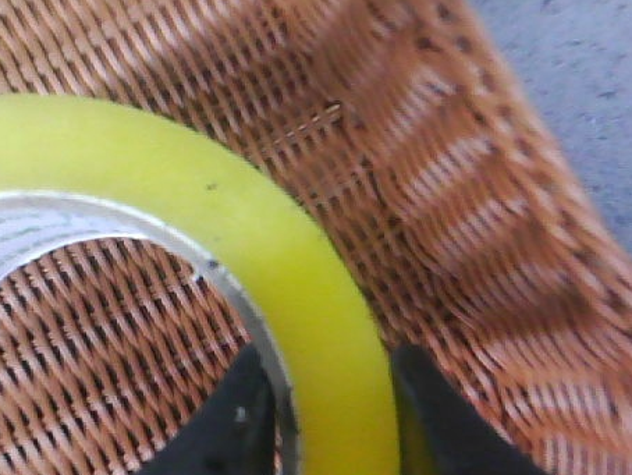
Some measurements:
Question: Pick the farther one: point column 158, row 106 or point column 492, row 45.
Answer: point column 158, row 106

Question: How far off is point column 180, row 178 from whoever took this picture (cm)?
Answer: 10.3

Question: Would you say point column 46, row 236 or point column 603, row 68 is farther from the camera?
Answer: point column 603, row 68

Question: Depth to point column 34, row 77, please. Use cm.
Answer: 23.7

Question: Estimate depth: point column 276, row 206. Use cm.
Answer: 10.4

